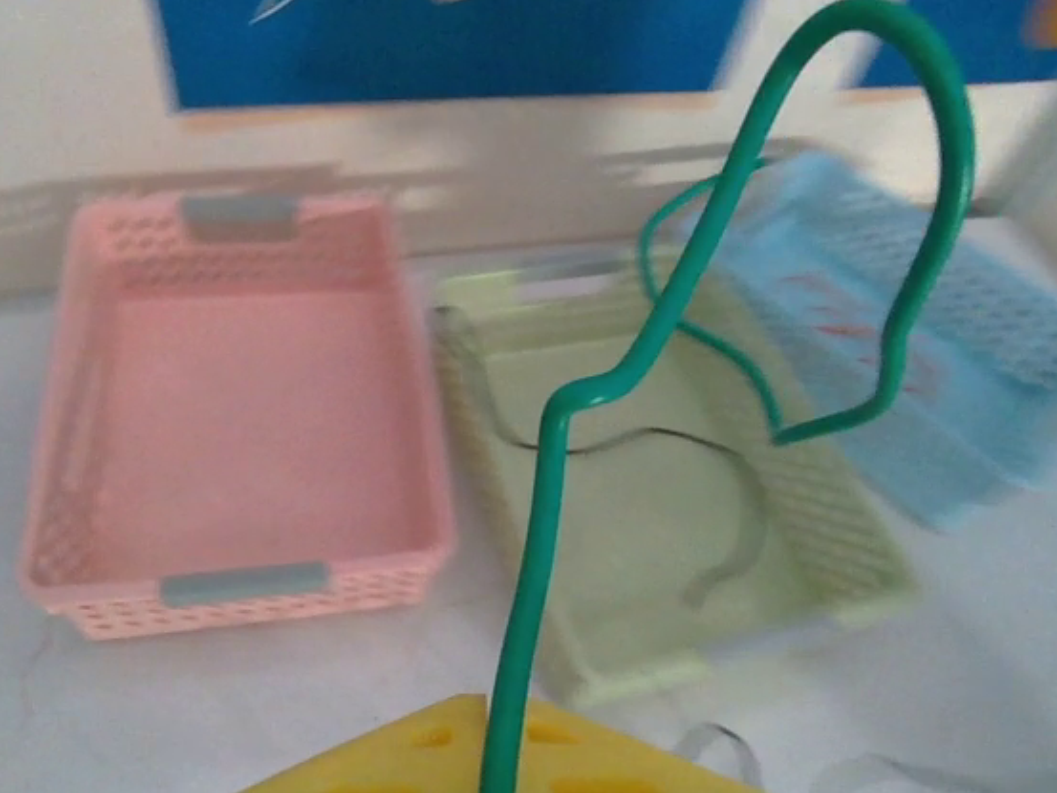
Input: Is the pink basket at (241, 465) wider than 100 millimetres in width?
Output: Yes.
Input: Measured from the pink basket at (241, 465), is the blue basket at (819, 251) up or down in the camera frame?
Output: up
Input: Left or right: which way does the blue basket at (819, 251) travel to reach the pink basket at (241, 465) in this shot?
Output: left
